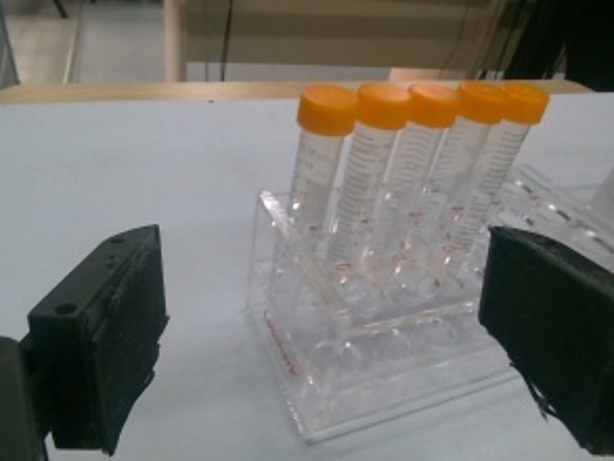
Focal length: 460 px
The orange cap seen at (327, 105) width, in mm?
20 millimeters
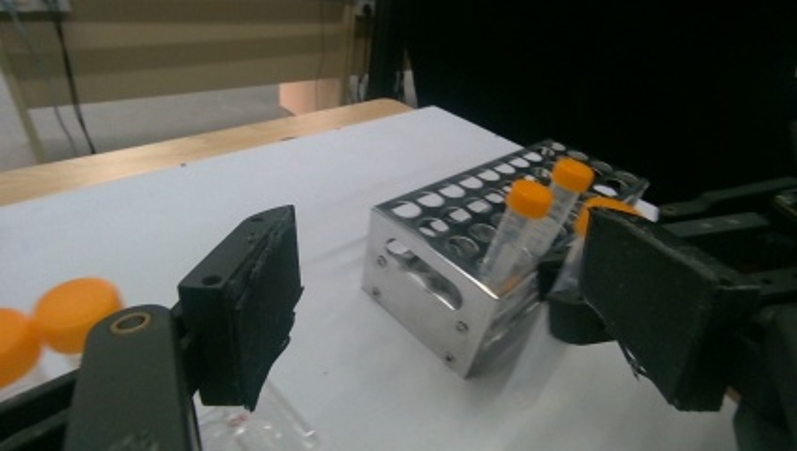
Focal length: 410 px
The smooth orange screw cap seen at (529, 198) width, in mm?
20 millimeters
